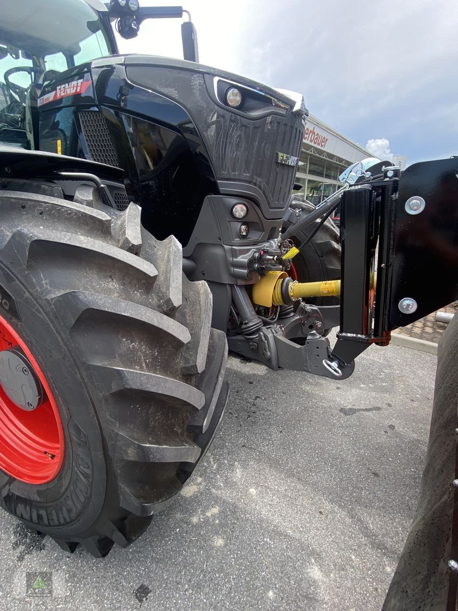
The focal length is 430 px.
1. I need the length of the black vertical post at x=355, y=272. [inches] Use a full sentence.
The actual length of the black vertical post at x=355, y=272 is close to 34.1 in.
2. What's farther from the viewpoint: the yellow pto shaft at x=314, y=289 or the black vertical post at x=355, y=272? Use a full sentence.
In terms of distance to the camera, between the yellow pto shaft at x=314, y=289 and the black vertical post at x=355, y=272 the larger belongs to the yellow pto shaft.
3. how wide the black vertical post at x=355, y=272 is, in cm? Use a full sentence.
The width across the black vertical post at x=355, y=272 works out to 15.0 cm.
